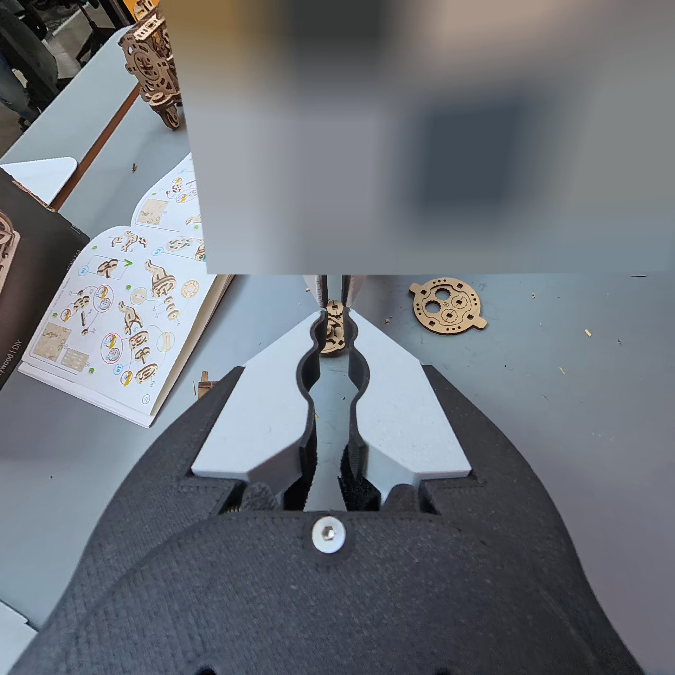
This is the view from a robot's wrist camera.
Input: How much distance separates the camera from the point at (626, 507)?
A. 6.4 cm
B. 25.6 cm
C. 12.8 cm
Output: C.
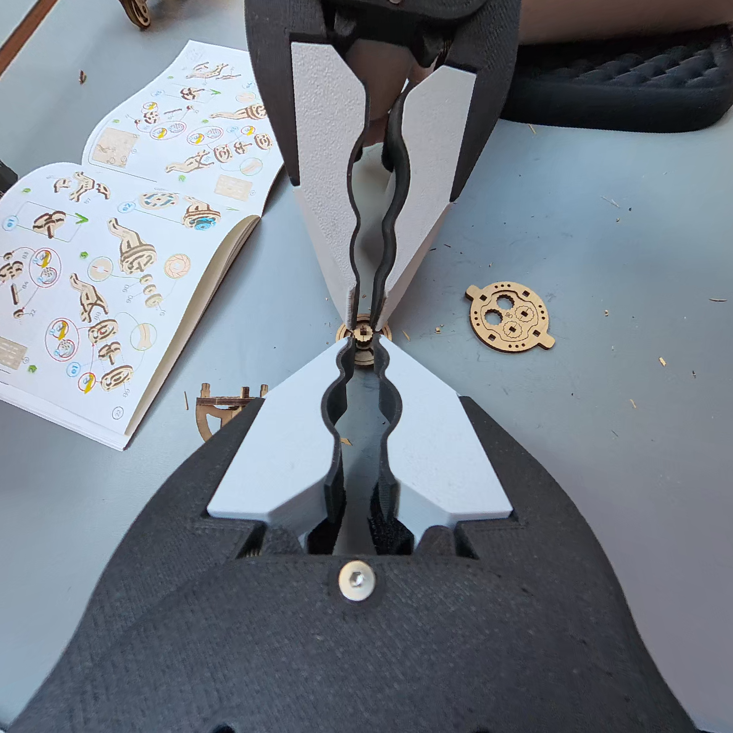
Input: How much distance separates the camera from the point at (603, 223)?
A. 73.5 cm
B. 37.1 cm
C. 18.7 cm
Output: C.
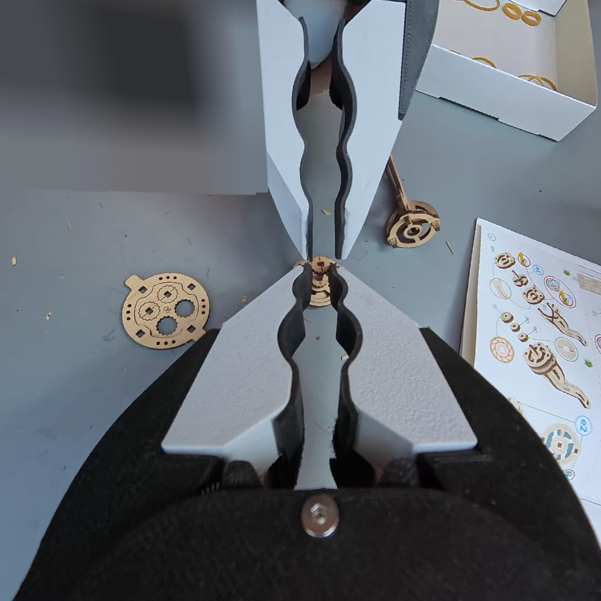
Input: How much distance separates the camera from the point at (413, 420)?
A. 4.5 cm
B. 6.8 cm
Output: B.
